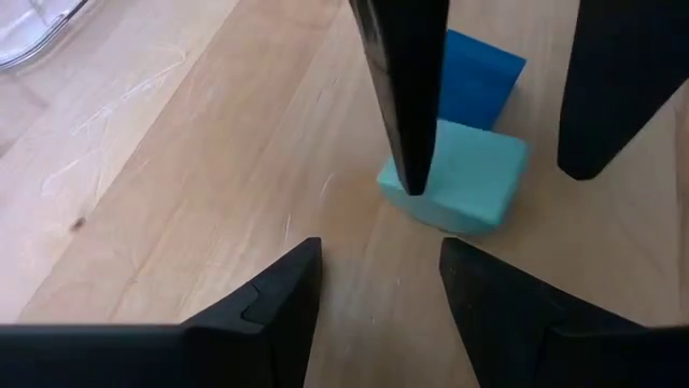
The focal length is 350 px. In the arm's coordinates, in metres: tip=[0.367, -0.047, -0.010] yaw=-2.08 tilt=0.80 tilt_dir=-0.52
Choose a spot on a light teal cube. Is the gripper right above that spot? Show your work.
Light teal cube: pixel (458, 171)
Spot straight below the gripper: (379, 258)
Gap right in the picture ≈ 0.021 m
Gap up in the picture ≈ 0.018 m
Picture right, in the arm's axes = (cos(yaw), sin(yaw)) = (cos(-2.08), sin(-2.08)) = (-0.487, -0.873)
Picture up, in the arm's axes = (-sin(yaw), cos(yaw)) = (0.873, -0.487)
Move = gap right * picture right + gap up * picture up = 0.021 * (-0.487, -0.873) + 0.018 * (0.873, -0.487) = (0.005, -0.027) m
Target = tip + move = (0.367, -0.047) + (0.005, -0.027) = (0.372, -0.074) m
Length of the move = sqrt(0.005^2 + (-0.027)^2) = 0.027 m
Lined up (within 0.02 m)? 0.027 >= 0.02, so no
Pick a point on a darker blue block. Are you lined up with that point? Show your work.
Darker blue block: pixel (473, 74)
Spot straight below the gripper: (379, 258)
Gap right in the picture ≈ 0.031 m
Gap up in the picture ≈ 0.055 m
Picture right, in the arm's axes = (cos(yaw), sin(yaw)) = (cos(-2.08), sin(-2.08)) = (-0.487, -0.873)
Picture up, in the arm's axes = (-sin(yaw), cos(yaw)) = (0.873, -0.487)
Move = gap right * picture right + gap up * picture up = 0.031 * (-0.487, -0.873) + 0.055 * (0.873, -0.487) = (0.033, -0.054) m
Target = tip + move = (0.367, -0.047) + (0.033, -0.054) = (0.400, -0.101) m
Length of the move = sqrt(0.033^2 + (-0.054)^2) = 0.063 m
Lined up (within 0.02 m)? 0.063 >= 0.02, so no
